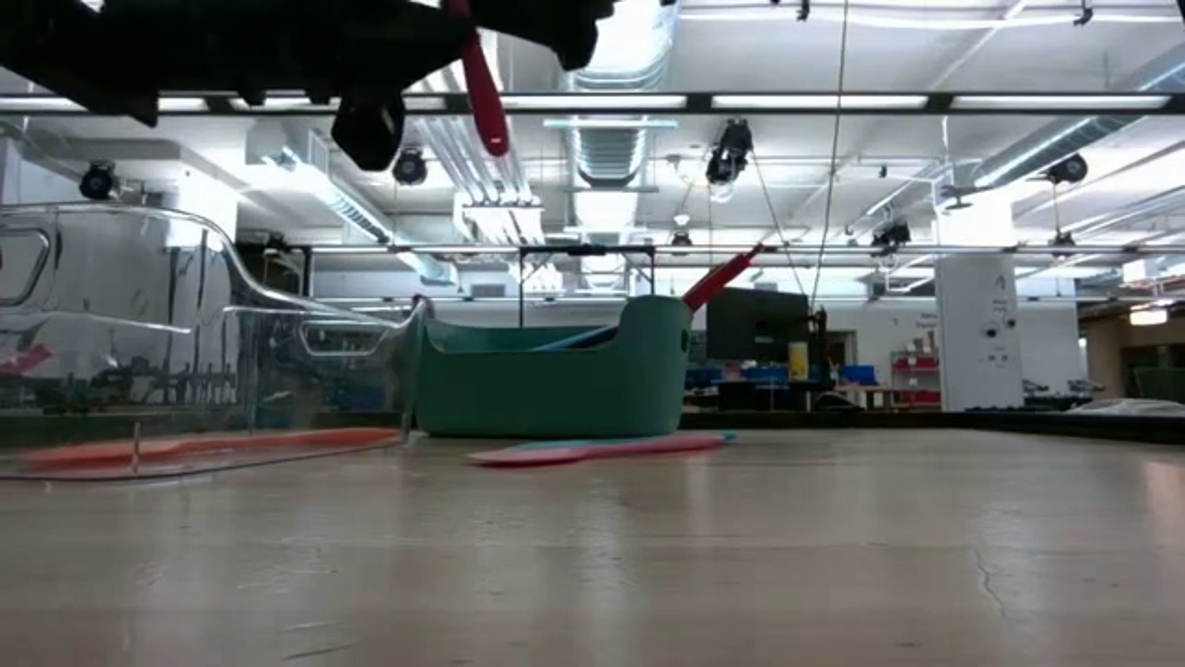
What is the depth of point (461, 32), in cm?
35.6
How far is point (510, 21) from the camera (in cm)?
37.7
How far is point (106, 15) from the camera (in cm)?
33.6
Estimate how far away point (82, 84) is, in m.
0.366
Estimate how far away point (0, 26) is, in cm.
33.1
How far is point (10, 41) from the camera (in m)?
0.333
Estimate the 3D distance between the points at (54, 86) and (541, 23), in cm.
29.5
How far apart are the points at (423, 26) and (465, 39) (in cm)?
2.7
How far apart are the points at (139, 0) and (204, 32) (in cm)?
4.4
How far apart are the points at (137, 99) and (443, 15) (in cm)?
19.0
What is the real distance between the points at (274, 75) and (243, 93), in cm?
3.0
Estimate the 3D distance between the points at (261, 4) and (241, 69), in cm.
3.8
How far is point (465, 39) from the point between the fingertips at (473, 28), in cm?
0.8
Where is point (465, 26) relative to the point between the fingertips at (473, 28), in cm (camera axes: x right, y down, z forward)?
-0.3, 0.3, -0.8
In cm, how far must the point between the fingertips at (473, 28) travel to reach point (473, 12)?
1.8
